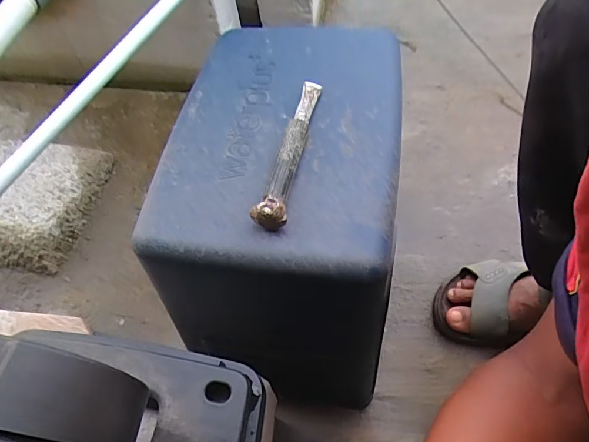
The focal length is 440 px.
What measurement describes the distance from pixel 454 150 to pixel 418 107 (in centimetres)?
10.4

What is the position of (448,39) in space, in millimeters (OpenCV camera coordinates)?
(297, -350, 851)

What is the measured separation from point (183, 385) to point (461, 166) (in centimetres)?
55.4

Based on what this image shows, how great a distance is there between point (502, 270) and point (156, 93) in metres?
0.671

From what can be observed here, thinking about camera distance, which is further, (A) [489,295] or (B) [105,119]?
(B) [105,119]

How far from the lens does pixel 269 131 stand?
0.368 metres

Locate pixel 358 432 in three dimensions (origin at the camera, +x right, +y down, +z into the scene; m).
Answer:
(0.071, 0.235, 0.490)

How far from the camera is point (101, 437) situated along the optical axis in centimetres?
20.9

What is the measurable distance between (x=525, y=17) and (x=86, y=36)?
2.702ft

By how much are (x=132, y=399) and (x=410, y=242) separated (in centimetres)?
47.2

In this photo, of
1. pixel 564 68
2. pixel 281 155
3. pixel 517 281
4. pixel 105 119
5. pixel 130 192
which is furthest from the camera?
pixel 105 119

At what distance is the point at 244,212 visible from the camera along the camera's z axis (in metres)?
0.318

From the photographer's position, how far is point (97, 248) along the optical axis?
66.1cm

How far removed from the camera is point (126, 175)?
2.423 feet

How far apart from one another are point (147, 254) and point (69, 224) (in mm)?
413

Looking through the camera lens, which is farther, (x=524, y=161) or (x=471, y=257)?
(x=471, y=257)

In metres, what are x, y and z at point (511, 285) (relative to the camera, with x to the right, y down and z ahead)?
(0.258, 0.077, 0.526)

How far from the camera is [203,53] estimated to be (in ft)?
2.574

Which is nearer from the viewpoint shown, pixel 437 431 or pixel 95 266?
pixel 437 431

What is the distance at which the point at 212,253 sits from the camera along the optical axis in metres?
0.306

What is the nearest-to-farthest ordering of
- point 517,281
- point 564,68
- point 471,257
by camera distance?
point 564,68
point 517,281
point 471,257

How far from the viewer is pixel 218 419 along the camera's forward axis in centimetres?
29.4

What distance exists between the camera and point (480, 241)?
624 mm
